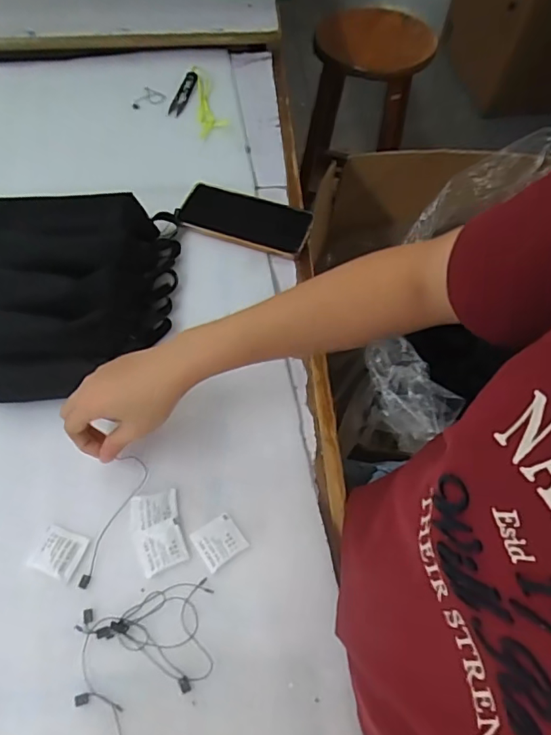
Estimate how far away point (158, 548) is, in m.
0.441
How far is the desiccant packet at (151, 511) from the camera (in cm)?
46.0
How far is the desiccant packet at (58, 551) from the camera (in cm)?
44.3
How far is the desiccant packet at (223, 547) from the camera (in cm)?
44.6
